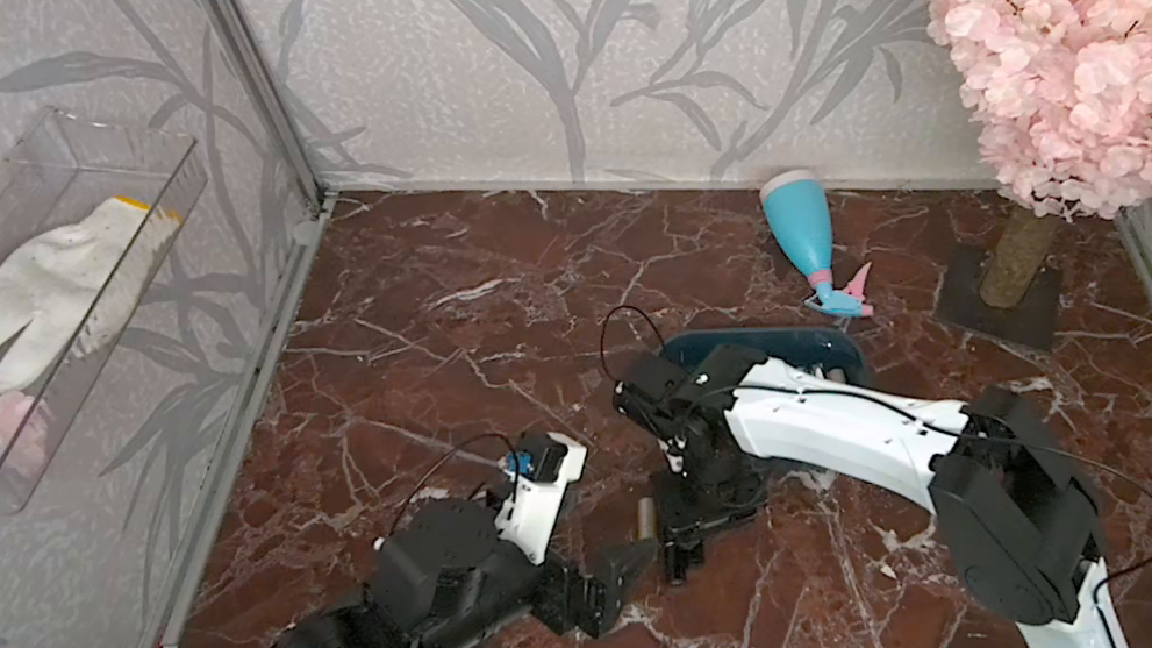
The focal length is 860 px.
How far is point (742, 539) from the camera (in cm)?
90.6
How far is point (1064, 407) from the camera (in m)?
1.009
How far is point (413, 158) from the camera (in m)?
1.237
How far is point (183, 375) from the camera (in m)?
0.971
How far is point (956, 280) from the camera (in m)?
1.129
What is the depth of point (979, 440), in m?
0.565
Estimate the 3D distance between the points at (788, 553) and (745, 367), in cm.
32.1
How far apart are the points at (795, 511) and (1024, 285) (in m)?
0.404
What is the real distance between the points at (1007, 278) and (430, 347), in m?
0.716
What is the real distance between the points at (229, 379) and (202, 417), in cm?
6.3
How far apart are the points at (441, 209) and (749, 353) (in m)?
0.676
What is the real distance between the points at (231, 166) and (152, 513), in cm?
42.1
